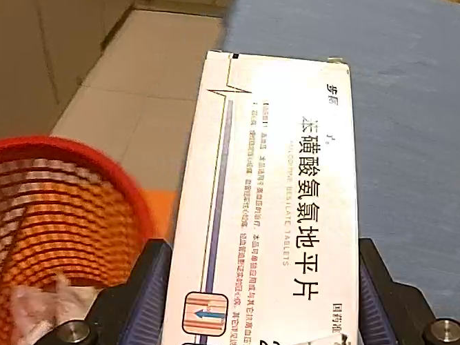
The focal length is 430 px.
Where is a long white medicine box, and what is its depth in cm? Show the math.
Pixel: (270, 204)
Edge pixels: (174, 231), (358, 243)
Span in the image = sqrt((358 - 174)**2 + (243 - 231)**2) = 184 px
Actual span ~ 4.8 cm
Depth = focal length * actual span / span in the image = 430 * 4.8 / 184 = 11.2 cm
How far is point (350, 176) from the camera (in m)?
0.117
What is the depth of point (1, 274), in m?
0.316
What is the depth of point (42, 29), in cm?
105.1
